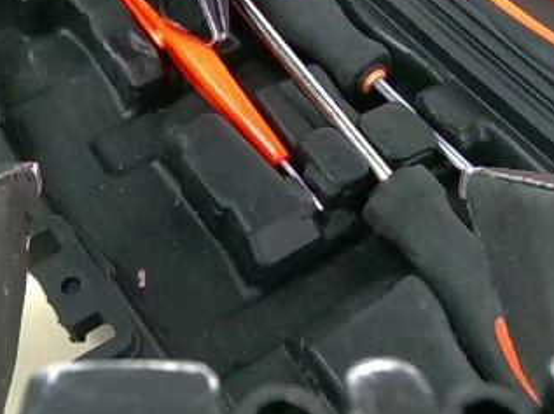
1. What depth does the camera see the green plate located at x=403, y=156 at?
I can't see the green plate here.
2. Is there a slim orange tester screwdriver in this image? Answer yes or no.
yes
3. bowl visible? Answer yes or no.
no
